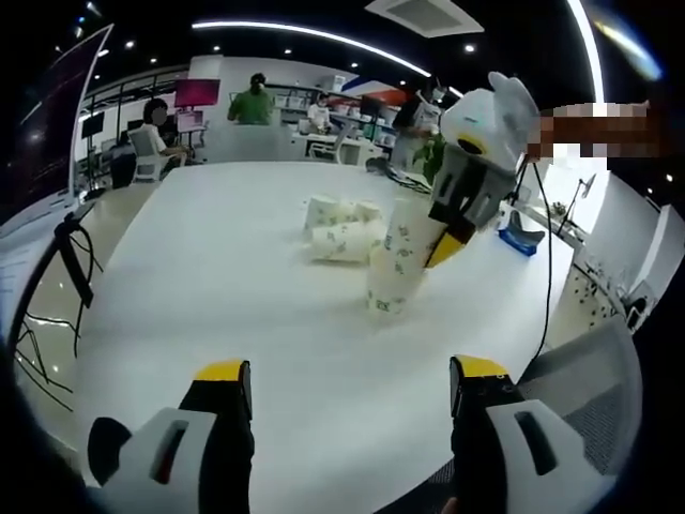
Give the depth of the spot at x=437, y=252 relative to the camera. Report lengths in centimetres. Leave out the unit.
Answer:
22.6
What is the distance between the spot at x=254, y=305 and the spot at x=255, y=411, measured point to point? Report lengths in centimetres. Leave out the unit.
Answer:
14.3
what is distance between the spot at x=339, y=241 and the spot at x=437, y=252
Report lengths in centimetres. Leave out the unit.
Answer:
17.4
Give the depth of the spot at x=265, y=262 relative to the camera. Report lengths in centimetres. Leave out the unit.
Answer:
35.5
